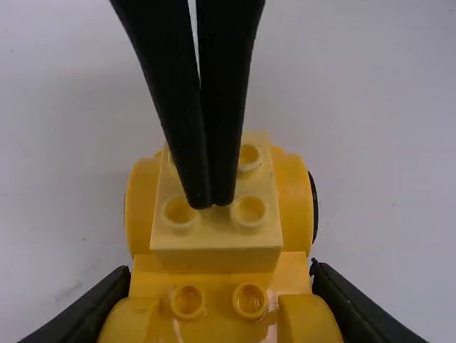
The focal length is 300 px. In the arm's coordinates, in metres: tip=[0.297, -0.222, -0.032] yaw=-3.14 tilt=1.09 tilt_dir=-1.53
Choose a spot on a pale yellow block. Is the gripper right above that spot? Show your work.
Pale yellow block: pixel (216, 236)
Going straight down, the gripper lands at: (222, 281)
Gap right in the picture ≈ 0.001 m
Gap up in the picture ≈ 0.003 m
Picture right, in the arm's axes = (cos(yaw), sin(yaw)) = (cos(-3.14), sin(-3.14)) = (-1.000, -0.002)
Picture up, in the arm's axes = (-sin(yaw), cos(yaw)) = (0.002, -1.000)
Move = gap right * picture right + gap up * picture up = 0.001 * (-1.000, -0.002) + 0.003 * (0.002, -1.000) = (-0.001, -0.003) m
New position = tip + move = (0.297, -0.222) + (-0.001, -0.003) = (0.296, -0.225) m
Distance to move = sqrt((-0.001)^2 + (-0.003)^2) = 0.003 m
Lined up (within 0.02 m)? 0.003 < 0.02, so yes
